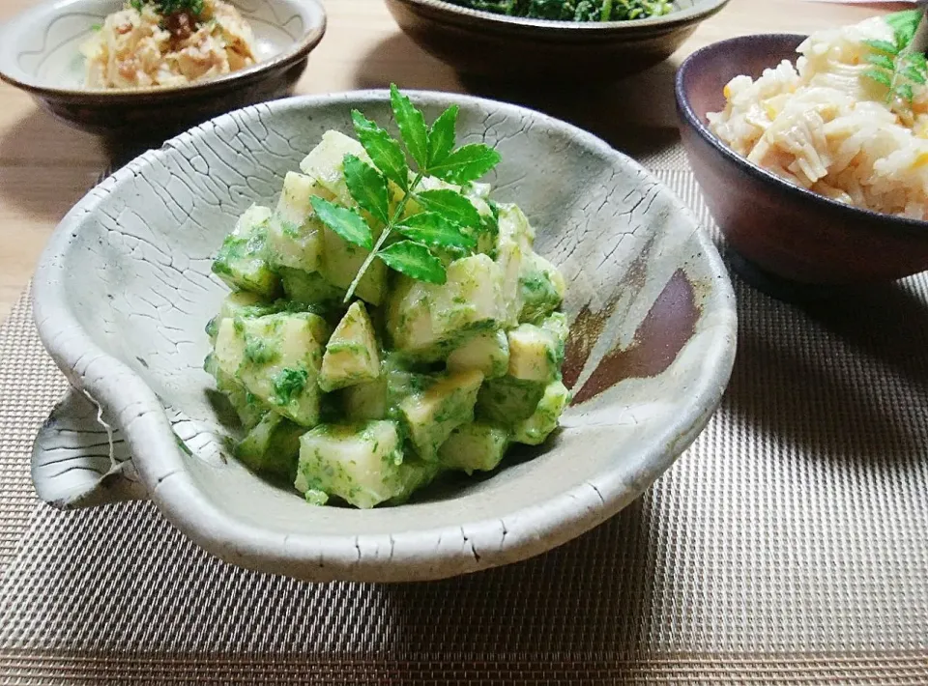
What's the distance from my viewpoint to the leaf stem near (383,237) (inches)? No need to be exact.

8 inches

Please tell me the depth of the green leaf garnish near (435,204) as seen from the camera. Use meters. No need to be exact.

0.21 meters

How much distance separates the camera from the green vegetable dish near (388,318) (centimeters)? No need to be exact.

22 centimeters

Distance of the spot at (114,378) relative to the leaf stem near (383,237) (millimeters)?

62 millimeters

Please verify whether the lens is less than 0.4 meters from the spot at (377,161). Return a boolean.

true

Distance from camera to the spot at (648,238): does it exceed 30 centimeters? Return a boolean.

false

